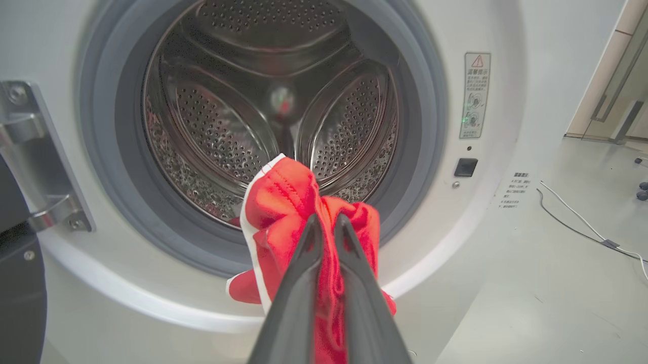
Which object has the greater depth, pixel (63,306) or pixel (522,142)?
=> Pixel (63,306).
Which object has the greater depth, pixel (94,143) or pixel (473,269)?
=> Pixel (473,269).
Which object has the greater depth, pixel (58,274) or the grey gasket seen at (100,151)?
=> Pixel (58,274).
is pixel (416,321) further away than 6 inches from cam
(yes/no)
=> Yes.
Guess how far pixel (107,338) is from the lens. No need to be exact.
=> 12 inches.
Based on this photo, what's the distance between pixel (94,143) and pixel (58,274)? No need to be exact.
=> 6 inches.
